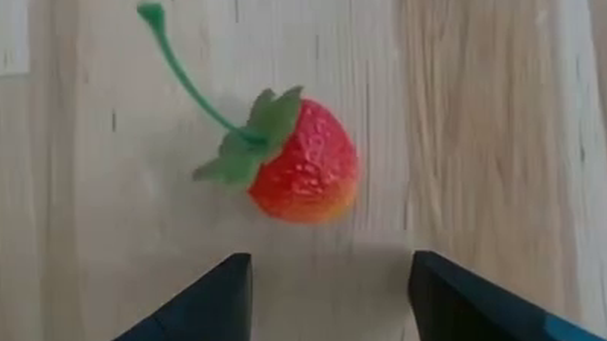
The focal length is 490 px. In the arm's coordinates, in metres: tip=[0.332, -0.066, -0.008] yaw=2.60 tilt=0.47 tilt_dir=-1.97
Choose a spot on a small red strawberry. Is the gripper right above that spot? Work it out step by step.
Small red strawberry: at (301, 162)
Going straight down, the gripper lands at: (337, 275)
Offset right in the picture ≈ -0.008 m
Offset up in the picture ≈ 0.022 m
Picture right, in the arm's axes = (cos(yaw), sin(yaw)) = (cos(2.60), sin(2.60)) = (-0.857, 0.516)
Picture up, in the arm's axes = (-sin(yaw), cos(yaw)) = (-0.516, -0.857)
Move = offset right × picture right + offset up × picture up = -0.008 × (-0.857, 0.516) + 0.022 × (-0.516, -0.857) = (-0.004, -0.023) m
Goal = tip + move = (0.332, -0.066) + (-0.004, -0.023) = (0.328, -0.089) m
Distance to move = √((-0.004)² + (-0.023)²) = 0.023 m
Lined up (within 0.02 m)? 0.023 ≥ 0.02, so no
